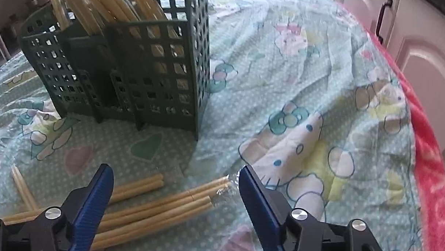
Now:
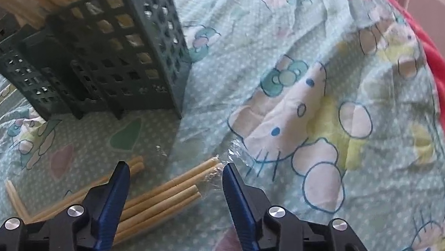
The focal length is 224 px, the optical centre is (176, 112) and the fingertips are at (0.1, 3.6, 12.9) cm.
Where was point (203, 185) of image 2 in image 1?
[214, 197]
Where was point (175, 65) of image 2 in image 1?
[201, 94]
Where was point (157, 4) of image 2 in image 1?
[201, 40]
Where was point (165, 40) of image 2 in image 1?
[200, 72]
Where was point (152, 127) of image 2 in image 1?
[171, 143]
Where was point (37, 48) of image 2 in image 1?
[82, 51]
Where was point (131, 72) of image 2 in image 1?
[166, 93]
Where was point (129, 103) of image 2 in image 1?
[152, 119]
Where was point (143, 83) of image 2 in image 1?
[172, 104]
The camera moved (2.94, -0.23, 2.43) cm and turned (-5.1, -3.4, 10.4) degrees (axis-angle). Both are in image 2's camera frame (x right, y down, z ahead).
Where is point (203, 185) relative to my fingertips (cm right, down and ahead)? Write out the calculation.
Same point in image 1: (214, 197)
Lens distortion: too large to triangulate
Estimated depth ≈ 13.0 cm
Right of the camera ≈ 1.6 cm
Down from the camera ≈ 4.4 cm
Offset = (right, down, depth) − fingertips = (1.6, 4.4, 13.0) − (0.1, 3.6, 12.9) = (1.5, 0.8, 0.1) cm
Between the fingers? yes
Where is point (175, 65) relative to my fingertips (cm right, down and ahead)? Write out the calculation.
Same point in image 1: (201, 94)
Lens distortion: small
Corrected for the turn = (201, 94) rotated by (5.1, 3.4, -10.4) degrees = (209, 68)
Disparity in x = 209 − 175 = 34 px
Pixels from centre = 209 − 176 = 33 px
Depth = (focal length × move right − pixels from centre × move ahead) / disparity = (224 × 2.94 − 33 × 2.43) / 34 = (658.56 − 80.19) / 34 = 578.37 / 34 = 17.0 cm
Right of the camera = (x − centre x) × depth / focal length = (175 − 176) × 17.0 / 224 = -0.1 cm
Down from the camera = (y − centre y) × depth / focal length = (65 − 112) × 17.0 / 224 = -3.6 cm
Offset = (right, down, depth) − fingertips = (-0.1, -3.6, 17.0) − (0.1, 3.6, 12.9) = (-0.2, -7.2, 4.1) cm
Between the fingers? no
